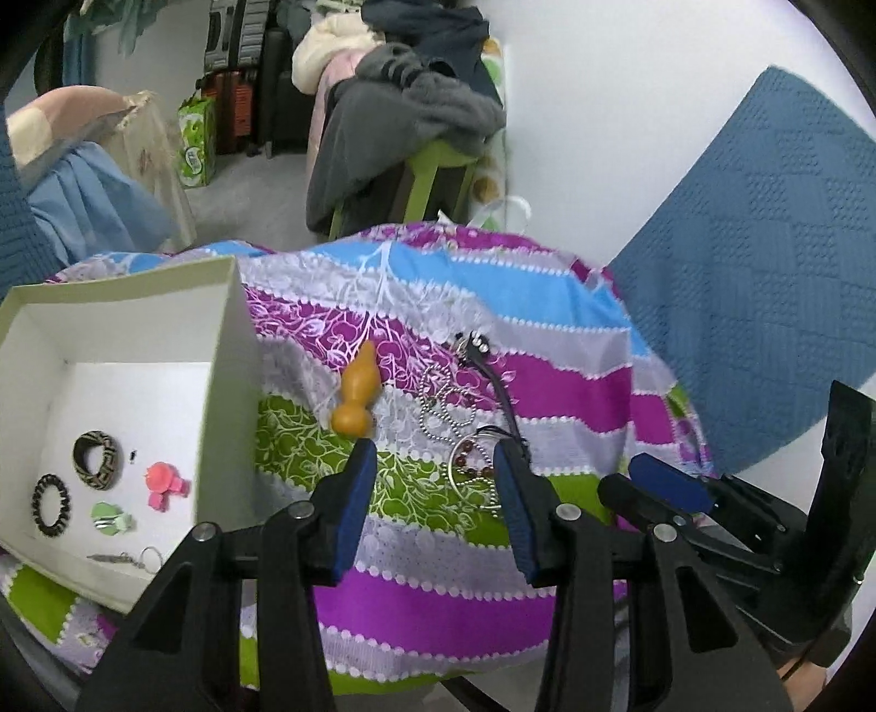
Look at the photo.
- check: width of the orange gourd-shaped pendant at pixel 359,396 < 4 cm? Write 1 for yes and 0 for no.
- 1
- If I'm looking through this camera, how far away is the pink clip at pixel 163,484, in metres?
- I'd say 0.162 m.
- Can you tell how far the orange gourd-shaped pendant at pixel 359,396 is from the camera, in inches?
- 8.9 in, roughly.
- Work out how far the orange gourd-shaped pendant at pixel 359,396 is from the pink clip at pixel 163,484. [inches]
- Approximately 6.3 in.
